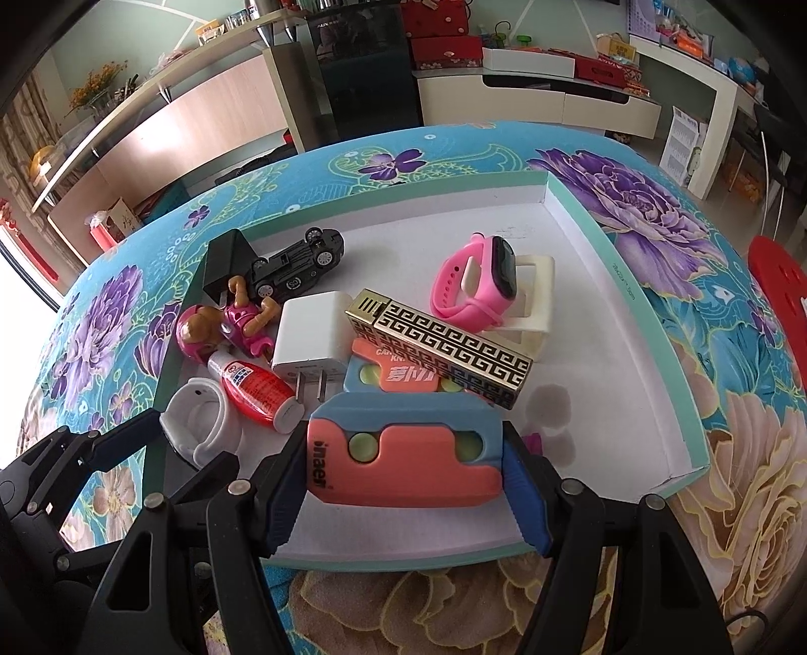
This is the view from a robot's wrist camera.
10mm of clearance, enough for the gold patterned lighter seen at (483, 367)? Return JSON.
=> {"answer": false}
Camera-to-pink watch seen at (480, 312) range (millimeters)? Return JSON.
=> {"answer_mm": 129}
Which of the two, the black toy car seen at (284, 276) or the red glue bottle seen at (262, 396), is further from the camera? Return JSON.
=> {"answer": "black toy car"}
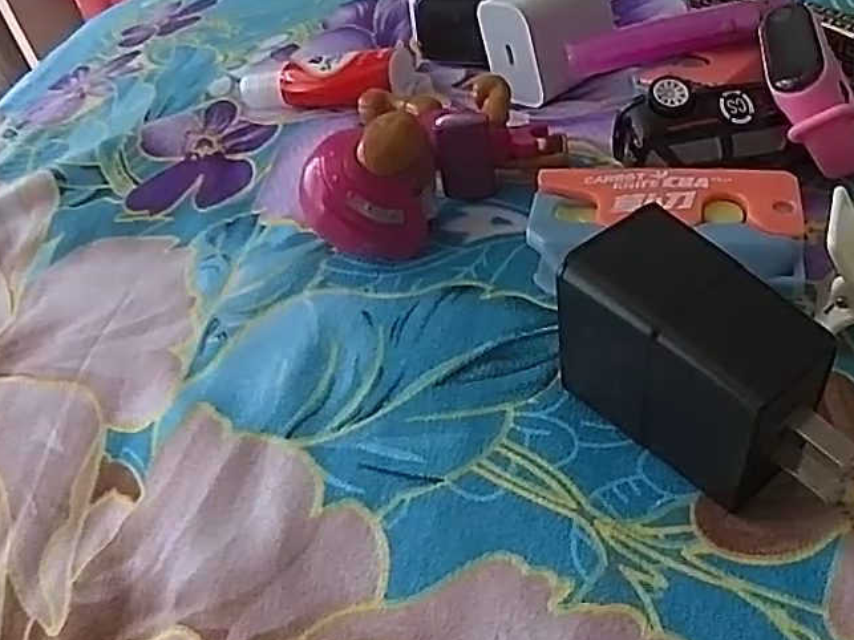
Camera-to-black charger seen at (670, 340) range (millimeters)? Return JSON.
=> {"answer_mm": 148}
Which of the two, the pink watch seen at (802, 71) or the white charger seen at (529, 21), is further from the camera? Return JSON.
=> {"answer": "white charger"}
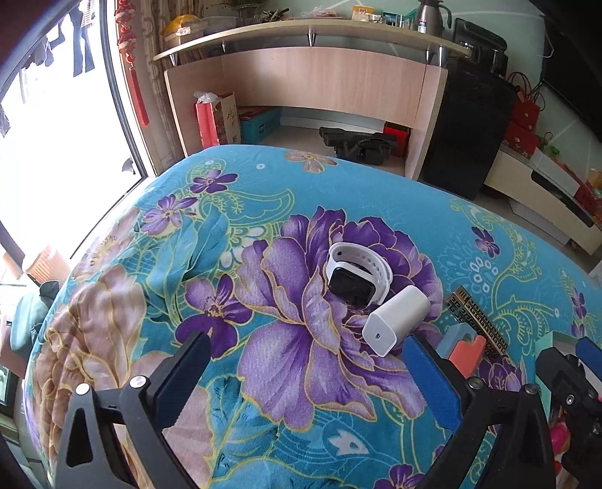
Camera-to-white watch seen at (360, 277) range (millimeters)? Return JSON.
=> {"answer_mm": 170}
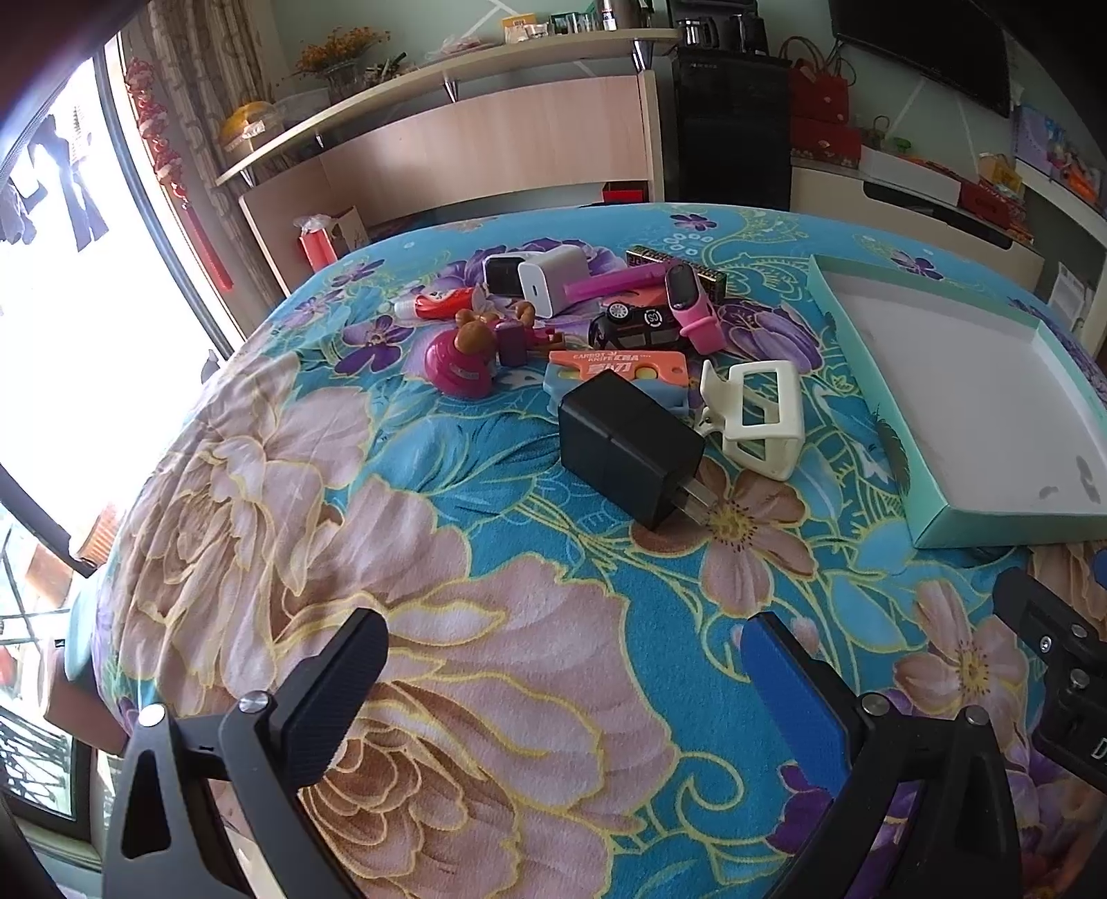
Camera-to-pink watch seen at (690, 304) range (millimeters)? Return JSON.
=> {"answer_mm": 196}
